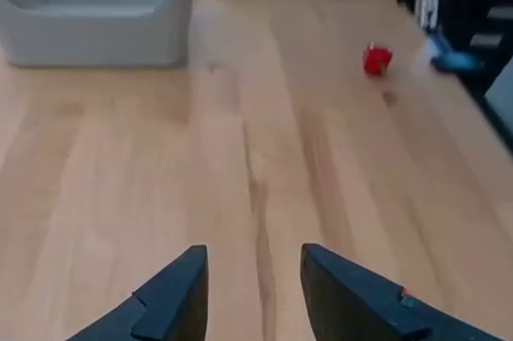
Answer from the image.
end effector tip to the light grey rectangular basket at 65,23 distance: 0.318 m
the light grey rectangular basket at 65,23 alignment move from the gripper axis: left by 0.142 m and up by 0.086 m
